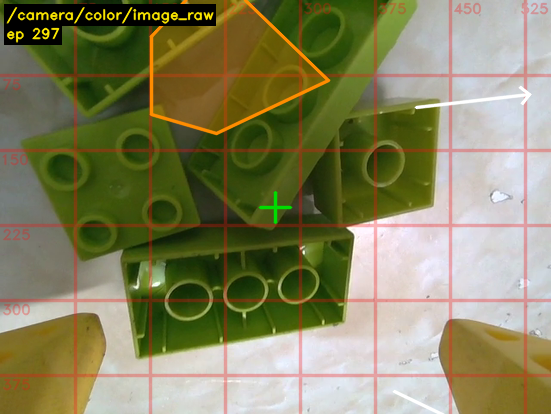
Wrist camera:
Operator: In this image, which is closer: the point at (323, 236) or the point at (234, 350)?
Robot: It looks like the point at (323, 236) is nearer.
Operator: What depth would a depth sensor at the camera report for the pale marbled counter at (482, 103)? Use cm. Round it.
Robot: I'd estimate 12 centimetres.
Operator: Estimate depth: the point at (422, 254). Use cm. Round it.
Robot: 14 centimetres or so.
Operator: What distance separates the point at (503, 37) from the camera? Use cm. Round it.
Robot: Looks like 12 centimetres.
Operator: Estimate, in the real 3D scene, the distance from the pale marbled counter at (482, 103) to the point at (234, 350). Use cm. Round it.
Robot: Somewhere around 13 centimetres.
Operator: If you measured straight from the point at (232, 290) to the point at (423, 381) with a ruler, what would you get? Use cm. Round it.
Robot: 13 centimetres or so.
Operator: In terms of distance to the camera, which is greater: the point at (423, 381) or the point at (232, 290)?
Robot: I'd go with the point at (423, 381).
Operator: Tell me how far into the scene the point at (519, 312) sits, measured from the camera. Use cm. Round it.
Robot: 17 centimetres, roughly.
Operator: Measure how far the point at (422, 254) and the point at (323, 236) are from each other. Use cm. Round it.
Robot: My estimate is 7 centimetres.
